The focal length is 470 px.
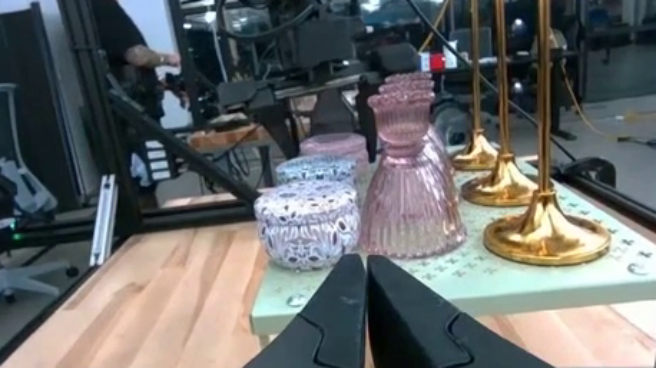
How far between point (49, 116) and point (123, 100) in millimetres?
2629

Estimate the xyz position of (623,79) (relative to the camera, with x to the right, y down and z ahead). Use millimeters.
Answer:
(2995, -1056, 4716)

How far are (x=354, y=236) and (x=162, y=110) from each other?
6.363 ft

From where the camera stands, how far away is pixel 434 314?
0.241 ft

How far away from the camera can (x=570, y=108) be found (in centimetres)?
481.0

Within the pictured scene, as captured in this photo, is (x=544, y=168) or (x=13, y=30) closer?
(x=544, y=168)

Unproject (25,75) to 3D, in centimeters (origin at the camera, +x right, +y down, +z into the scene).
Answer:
(-181.3, -65.0, 279.7)

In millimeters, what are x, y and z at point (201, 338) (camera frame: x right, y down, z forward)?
(-125, 153, 454)

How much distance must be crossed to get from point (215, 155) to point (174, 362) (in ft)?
4.603

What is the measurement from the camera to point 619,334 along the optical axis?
0.381 metres

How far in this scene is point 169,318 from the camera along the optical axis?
498mm

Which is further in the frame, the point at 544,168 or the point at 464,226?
the point at 464,226

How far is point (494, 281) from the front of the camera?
0.233 meters

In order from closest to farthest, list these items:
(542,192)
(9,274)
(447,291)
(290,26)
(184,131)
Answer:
(447,291), (542,192), (290,26), (184,131), (9,274)

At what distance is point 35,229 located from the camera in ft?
2.604

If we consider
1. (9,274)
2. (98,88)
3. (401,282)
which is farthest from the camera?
(9,274)

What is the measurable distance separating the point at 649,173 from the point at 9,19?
4145mm

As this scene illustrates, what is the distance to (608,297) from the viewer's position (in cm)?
21.9

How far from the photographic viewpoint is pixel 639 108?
4.736m

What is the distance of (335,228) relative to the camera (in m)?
0.261

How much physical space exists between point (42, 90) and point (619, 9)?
195.71 inches

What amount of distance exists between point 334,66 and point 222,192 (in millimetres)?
497
